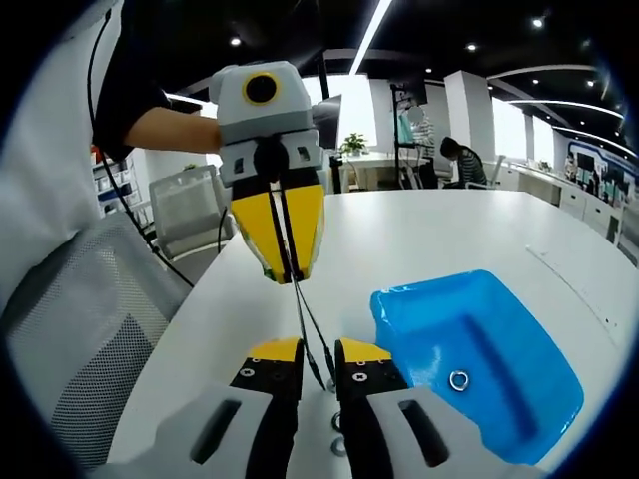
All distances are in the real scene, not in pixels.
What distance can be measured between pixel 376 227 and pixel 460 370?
0.314 m

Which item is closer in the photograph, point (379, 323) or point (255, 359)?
point (255, 359)

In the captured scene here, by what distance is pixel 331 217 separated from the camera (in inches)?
18.65

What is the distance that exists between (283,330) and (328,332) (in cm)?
4.5

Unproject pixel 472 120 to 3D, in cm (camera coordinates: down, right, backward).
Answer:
(-222.9, 273.7, -256.3)

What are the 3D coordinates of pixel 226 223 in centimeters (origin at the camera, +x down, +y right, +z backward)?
(-12.0, -55.1, -113.5)

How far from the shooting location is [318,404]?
0.120 metres

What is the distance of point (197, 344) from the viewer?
17.3 cm

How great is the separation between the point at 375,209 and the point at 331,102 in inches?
20.06

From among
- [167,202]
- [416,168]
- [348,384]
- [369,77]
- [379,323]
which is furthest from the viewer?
[369,77]

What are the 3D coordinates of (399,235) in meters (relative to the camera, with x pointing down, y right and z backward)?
(-0.016, 0.141, -0.359)

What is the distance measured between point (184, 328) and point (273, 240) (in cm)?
20.1

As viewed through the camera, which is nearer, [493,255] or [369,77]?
[493,255]

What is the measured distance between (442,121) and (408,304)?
4894mm

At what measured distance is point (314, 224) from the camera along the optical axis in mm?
95

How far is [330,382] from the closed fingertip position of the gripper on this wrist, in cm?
4.7

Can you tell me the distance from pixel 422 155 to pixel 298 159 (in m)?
2.270

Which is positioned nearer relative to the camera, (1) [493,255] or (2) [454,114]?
(1) [493,255]

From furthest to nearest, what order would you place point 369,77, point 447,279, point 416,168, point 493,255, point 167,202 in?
point 369,77 → point 416,168 → point 167,202 → point 493,255 → point 447,279

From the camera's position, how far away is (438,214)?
43.6 cm

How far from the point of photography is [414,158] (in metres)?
1.902

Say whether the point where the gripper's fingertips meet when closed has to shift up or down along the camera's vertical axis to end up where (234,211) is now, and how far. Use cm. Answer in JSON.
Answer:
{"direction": "up", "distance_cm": 7.8}

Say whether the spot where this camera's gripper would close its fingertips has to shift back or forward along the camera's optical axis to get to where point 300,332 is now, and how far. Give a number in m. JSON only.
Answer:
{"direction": "forward", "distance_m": 0.063}

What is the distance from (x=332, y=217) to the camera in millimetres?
473

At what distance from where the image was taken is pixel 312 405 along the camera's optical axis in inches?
4.72

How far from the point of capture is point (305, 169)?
0.123 metres

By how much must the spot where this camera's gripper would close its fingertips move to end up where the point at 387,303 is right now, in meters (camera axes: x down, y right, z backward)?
(-0.015, 0.047, -0.026)
